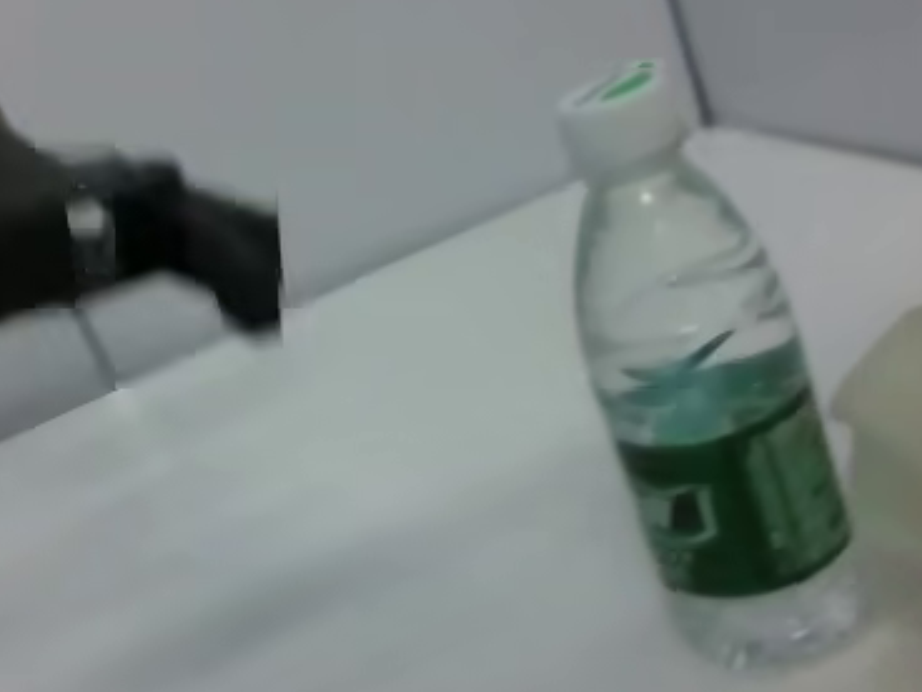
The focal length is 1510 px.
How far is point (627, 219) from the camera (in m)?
0.410
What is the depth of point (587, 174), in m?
0.412
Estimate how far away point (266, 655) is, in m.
0.557
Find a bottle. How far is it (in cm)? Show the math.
Position in the image: (687, 329)
Edge pixels: (599, 84), (799, 659)
Size in pixels = √((799 - 599)² + (659 - 84)²) = 609 px
Physical size ≈ 17.7 cm
Distance = focal length × physical size / size in pixels = 1510 × 17.7 / 609 = 43.9 cm
